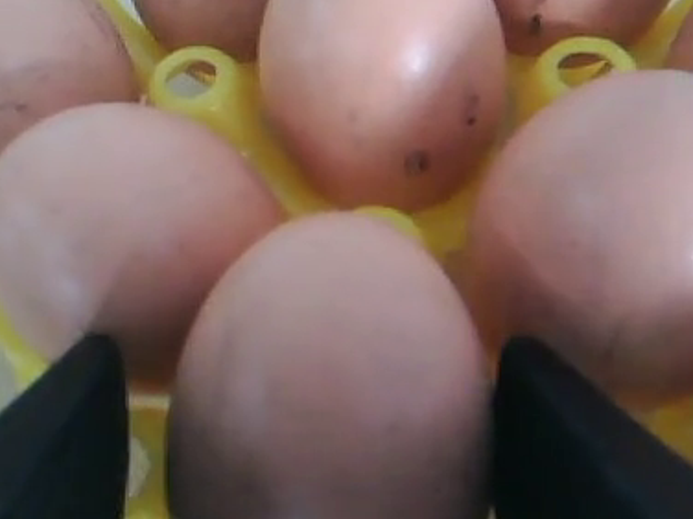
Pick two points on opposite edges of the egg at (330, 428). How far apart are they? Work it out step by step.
Actual size: about 3.6 cm
Edges: (168, 428), (489, 428)
Apparent size = 489 - 168 = 321 px
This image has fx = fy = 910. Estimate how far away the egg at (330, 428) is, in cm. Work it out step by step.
Distance = focal length * actual size / apparent size = 910 * 3.6 / 321 = 10.2 cm
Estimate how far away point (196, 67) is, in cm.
15.8
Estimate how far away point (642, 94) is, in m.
0.119
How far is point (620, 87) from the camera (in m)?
0.121
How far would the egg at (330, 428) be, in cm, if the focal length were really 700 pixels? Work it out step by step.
Distance = focal length * actual size / apparent size = 700 * 3.6 / 321 = 7.9 cm
